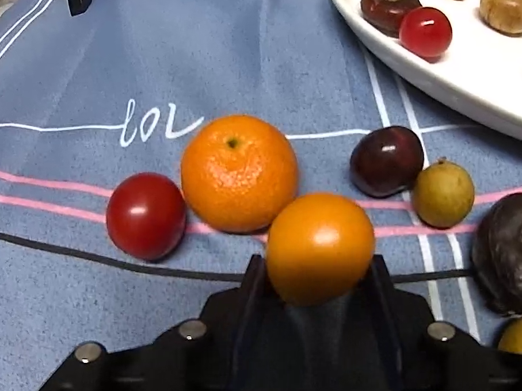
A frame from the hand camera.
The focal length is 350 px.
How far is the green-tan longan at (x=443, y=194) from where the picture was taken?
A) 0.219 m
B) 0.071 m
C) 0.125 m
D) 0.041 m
C) 0.125 m
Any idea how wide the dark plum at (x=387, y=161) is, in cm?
3.1 cm
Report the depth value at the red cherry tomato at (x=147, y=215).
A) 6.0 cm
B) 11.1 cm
B) 11.1 cm
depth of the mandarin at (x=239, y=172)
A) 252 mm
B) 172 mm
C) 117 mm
C) 117 mm
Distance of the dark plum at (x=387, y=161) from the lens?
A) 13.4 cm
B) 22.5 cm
A) 13.4 cm
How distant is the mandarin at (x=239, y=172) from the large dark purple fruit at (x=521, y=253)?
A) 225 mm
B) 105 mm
B) 105 mm
